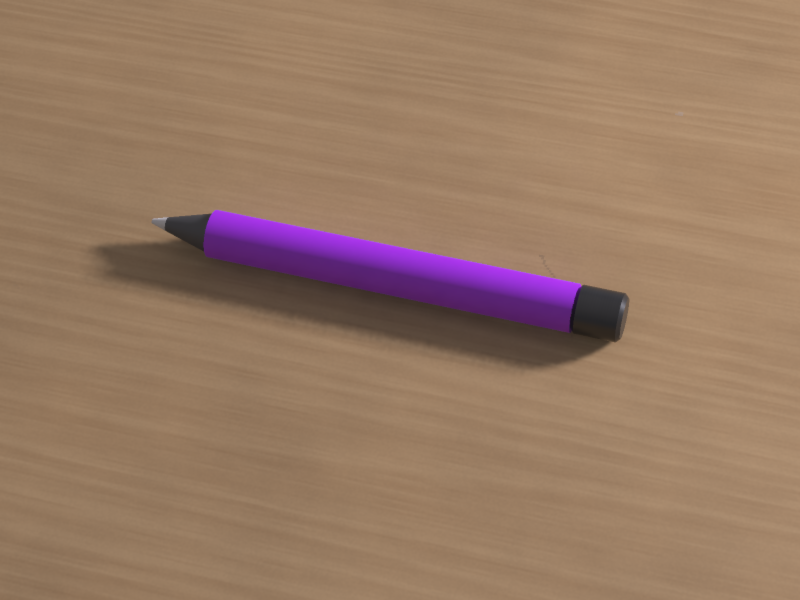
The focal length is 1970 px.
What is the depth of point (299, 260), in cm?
49.9
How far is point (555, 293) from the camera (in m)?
0.48
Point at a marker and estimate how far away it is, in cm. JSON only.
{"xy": [405, 273], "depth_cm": 49.3}
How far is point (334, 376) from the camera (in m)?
0.49
